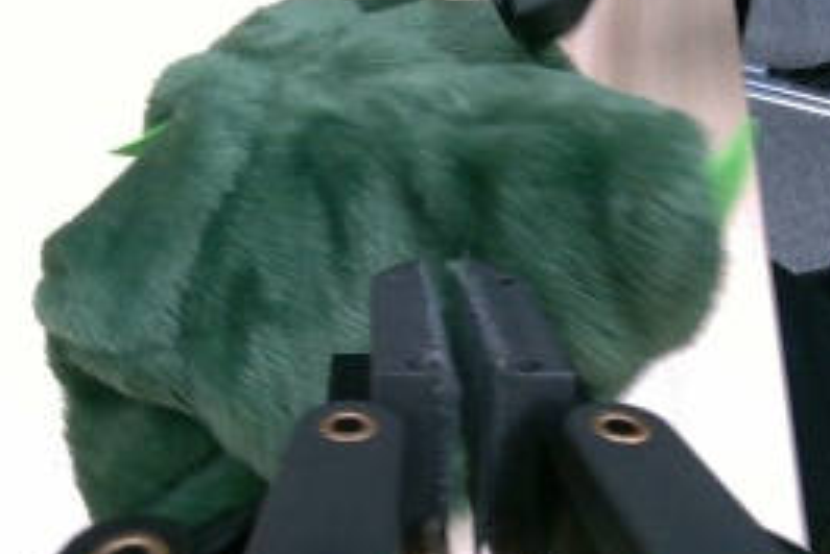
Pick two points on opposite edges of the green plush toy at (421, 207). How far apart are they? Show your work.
True span ≈ 12.7 cm
Edges: (45, 323), (692, 124)
Span in the image = sqrt((692 - 45)^2 + (323 - 124)^2) = 677 px
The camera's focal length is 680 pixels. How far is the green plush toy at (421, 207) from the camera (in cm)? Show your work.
Distance from the camera = focal length * true span / span in the image = 680 * 12.7 / 677 = 12.8 cm
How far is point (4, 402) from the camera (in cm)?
17.7
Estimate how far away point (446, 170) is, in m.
0.13
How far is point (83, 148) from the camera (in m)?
0.22
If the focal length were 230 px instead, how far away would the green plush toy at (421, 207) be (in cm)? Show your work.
Distance from the camera = focal length * true span / span in the image = 230 * 12.7 / 677 = 4.3 cm
